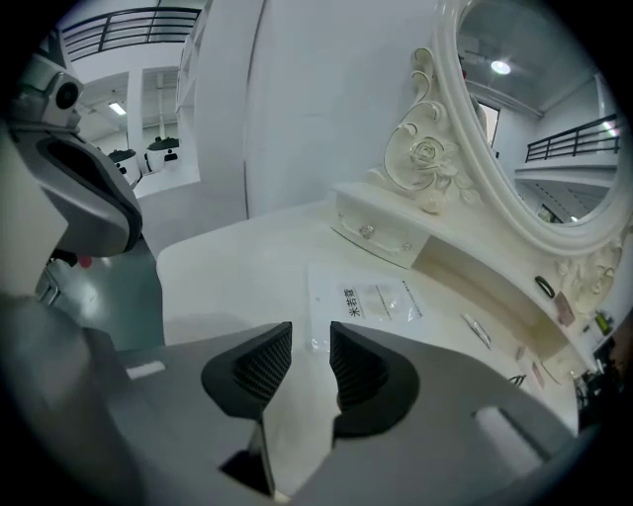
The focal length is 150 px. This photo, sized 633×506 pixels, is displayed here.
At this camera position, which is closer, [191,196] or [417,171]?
[417,171]

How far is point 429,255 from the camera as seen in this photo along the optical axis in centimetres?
27.6

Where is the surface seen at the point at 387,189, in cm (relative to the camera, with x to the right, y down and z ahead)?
(16.1, -13.1, 29.3)

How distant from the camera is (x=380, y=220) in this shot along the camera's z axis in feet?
0.723

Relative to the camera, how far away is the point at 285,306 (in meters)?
0.153

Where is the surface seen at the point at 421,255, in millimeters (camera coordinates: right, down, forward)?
(227, 13, 272)

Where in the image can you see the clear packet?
(371, 301)

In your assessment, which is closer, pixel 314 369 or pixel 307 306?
pixel 314 369

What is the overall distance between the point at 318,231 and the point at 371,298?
16.3cm

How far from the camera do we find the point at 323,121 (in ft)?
1.180

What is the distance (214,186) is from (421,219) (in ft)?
2.797

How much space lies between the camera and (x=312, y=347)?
4.81 inches

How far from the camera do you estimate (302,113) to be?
38.9 cm

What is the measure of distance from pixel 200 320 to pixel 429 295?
300 millimetres

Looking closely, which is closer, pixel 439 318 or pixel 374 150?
pixel 439 318

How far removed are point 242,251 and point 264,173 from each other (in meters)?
0.556

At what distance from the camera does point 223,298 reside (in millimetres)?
147

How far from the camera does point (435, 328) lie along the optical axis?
5.66 inches
